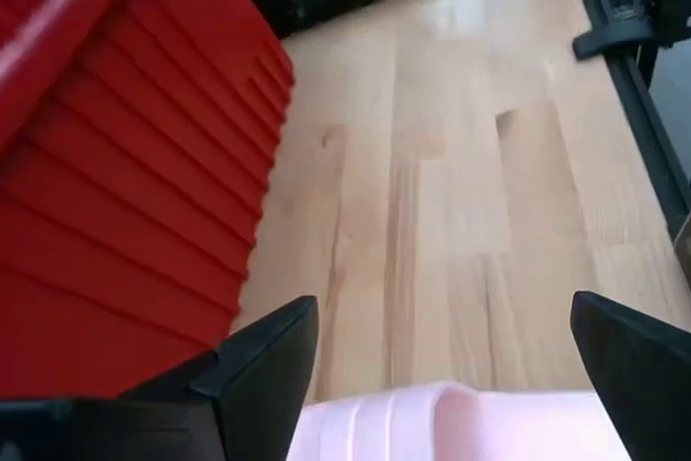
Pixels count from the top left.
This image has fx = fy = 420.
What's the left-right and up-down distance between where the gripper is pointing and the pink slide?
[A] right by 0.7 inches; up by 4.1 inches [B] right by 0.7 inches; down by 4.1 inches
B

